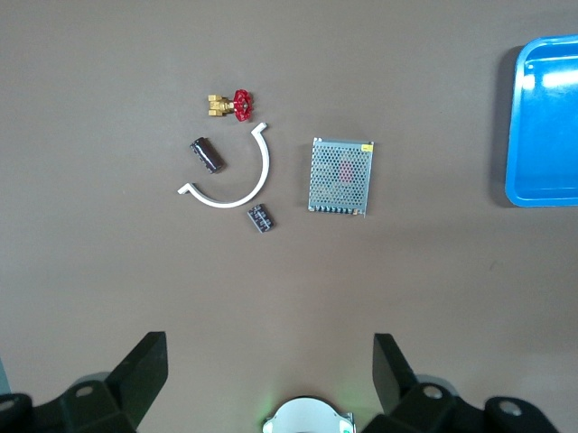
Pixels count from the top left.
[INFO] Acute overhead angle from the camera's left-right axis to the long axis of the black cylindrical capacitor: 53 deg
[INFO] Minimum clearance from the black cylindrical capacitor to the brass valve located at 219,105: 42 millimetres
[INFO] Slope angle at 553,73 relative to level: 1 deg
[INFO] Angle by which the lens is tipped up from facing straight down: 13 deg
